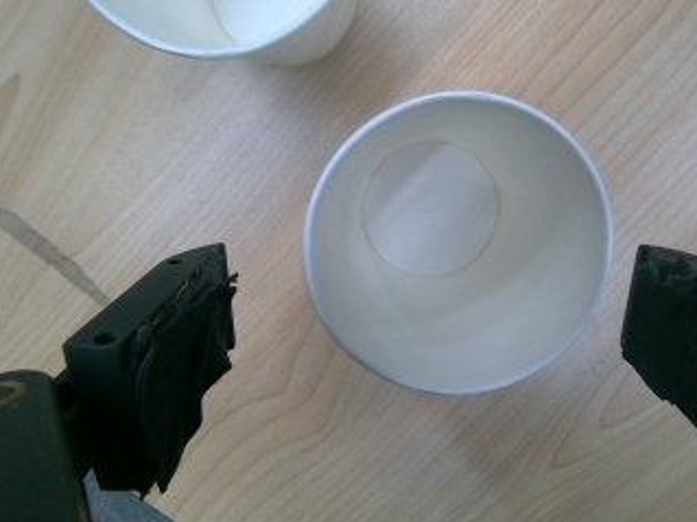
Estimate the extra distance from the camera to the spot at (623, 435) compared with the spot at (414, 29). Answer in a sentence.
Answer:
I'd say 2.9 centimetres.
Estimate depth: the white paper cup at (459, 241). Answer in a sentence.
Answer:
It's 18.8 centimetres away.
What distance separates the spot at (226, 405) from the camera? Tell me briefly.
Answer:
Depth: 21.6 centimetres.
What distance is the spot at (523, 490) from the camera at? Tell me briefly.
Answer:
Somewhere near 21.2 centimetres.
Straight-line distance, the white paper cup at (459, 241) to the spot at (226, 405)? Tell me briefly.
Answer:
approx 12.6 centimetres
How far apart, point to point, are the spot at (79, 247) and the spot at (623, 435)? Answer in a sentence.
Answer:
I get 24.8 centimetres.
